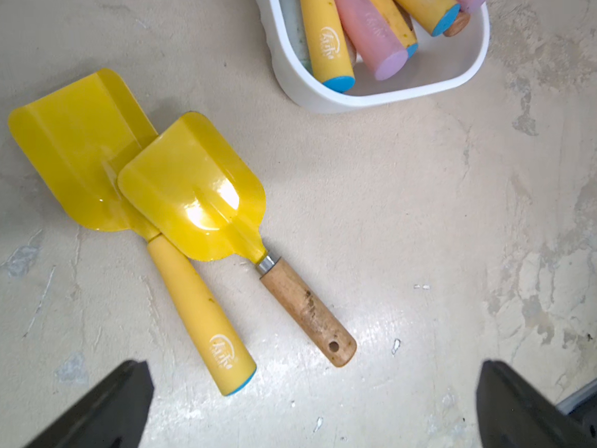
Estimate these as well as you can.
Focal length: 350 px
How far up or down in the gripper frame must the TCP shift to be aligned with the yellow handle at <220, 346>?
In the gripper's frame, the vertical correction needed to align with the yellow handle at <220, 346> is 0.090 m down.
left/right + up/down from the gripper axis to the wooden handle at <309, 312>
The in-plane displacement from the gripper axis to the wooden handle at <309, 312> amounts to 0.004 m left and 0.091 m down.
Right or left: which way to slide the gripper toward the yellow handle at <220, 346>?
The yellow handle at <220, 346> lies to the gripper's left.
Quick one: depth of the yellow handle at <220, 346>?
The z-distance from the camera to the yellow handle at <220, 346> is 0.209 m.
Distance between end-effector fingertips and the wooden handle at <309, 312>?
The gap between the jaw tips and the wooden handle at <309, 312> is about 0.142 m.
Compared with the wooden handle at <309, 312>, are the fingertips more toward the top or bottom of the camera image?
The fingertips are closer to the bottom edge than the wooden handle at <309, 312>.
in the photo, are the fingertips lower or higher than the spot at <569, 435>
The fingertips are higher in the photo.
